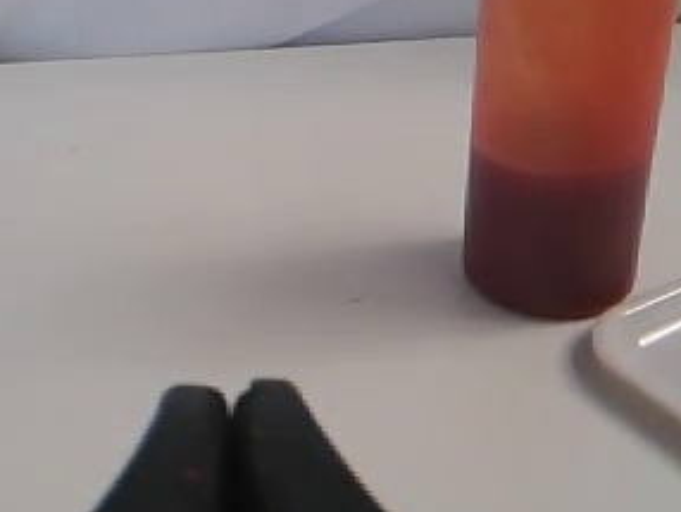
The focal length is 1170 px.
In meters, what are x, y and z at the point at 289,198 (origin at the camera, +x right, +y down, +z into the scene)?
(-0.024, -0.027, 0.549)

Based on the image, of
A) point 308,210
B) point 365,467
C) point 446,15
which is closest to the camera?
point 365,467

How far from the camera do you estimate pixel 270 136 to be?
1.979 ft

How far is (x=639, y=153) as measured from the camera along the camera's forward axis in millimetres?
448

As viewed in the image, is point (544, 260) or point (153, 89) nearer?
point (544, 260)

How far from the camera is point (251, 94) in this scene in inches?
25.38

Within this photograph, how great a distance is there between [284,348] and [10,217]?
0.162 m

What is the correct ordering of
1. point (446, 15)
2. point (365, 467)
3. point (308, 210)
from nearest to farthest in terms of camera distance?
point (365, 467) < point (308, 210) < point (446, 15)

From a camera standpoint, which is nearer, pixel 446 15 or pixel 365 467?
pixel 365 467

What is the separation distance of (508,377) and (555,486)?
0.057 m

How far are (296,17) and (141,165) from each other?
171mm

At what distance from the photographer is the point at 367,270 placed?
1.631 ft

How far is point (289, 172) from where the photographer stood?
56.9 centimetres

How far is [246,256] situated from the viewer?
504mm

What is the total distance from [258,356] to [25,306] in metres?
0.102

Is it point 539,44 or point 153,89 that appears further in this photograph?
point 153,89

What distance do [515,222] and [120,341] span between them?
0.521 feet

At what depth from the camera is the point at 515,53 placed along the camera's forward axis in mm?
427

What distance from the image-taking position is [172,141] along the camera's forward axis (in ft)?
1.958

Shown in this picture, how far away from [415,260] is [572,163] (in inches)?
3.63

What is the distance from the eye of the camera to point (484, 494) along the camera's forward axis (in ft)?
1.271

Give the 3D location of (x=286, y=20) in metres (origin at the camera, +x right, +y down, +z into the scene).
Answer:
(-0.032, -0.141, 0.694)

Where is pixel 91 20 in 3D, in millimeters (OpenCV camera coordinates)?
(-146, -138, 672)
